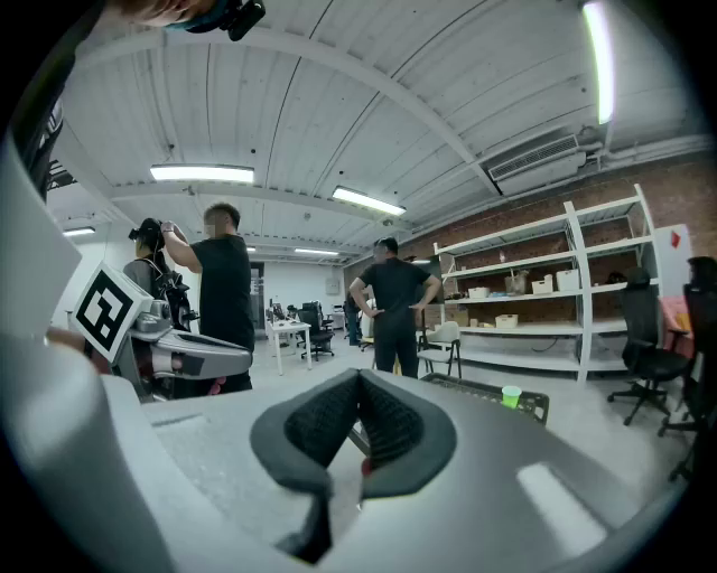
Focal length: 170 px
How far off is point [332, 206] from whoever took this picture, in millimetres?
2727 mm

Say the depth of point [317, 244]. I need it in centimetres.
464.1 cm

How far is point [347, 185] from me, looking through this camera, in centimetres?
238.0 cm

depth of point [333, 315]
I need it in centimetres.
608.7 cm

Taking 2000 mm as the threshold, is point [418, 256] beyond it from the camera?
Yes

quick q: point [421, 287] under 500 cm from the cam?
Yes

